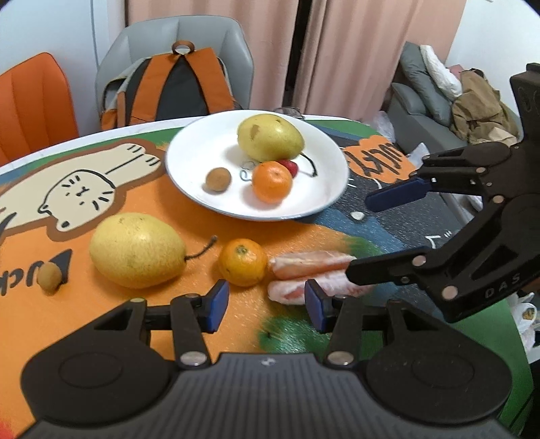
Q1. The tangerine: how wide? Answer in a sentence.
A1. A gripper closing on the tangerine needs an opening of about 41 millimetres.

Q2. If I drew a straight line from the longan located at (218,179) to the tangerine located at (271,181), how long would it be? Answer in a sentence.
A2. In the real scene, the longan and the tangerine are separated by 57 millimetres, point to point.

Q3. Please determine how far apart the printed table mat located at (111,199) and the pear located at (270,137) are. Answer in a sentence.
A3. Between the printed table mat and the pear, the distance is 199 millimetres.

